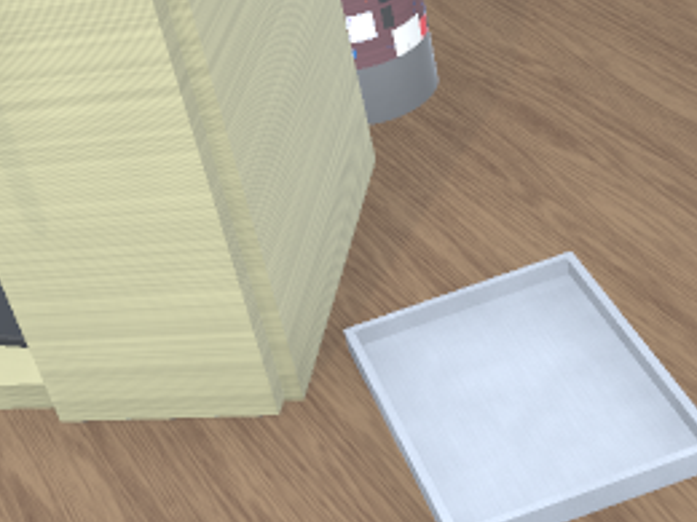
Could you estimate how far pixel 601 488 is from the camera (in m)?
0.647

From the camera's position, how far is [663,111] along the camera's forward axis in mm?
910

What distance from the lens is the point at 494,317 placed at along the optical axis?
0.776m

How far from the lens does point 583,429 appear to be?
2.275 ft

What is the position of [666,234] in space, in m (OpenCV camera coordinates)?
(0.170, -0.014, 0.810)

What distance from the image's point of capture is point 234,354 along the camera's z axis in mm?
727

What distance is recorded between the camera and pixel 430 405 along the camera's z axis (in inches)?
28.70

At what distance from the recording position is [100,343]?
73.9cm

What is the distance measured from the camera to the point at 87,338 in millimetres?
738

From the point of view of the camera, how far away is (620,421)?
0.693 meters
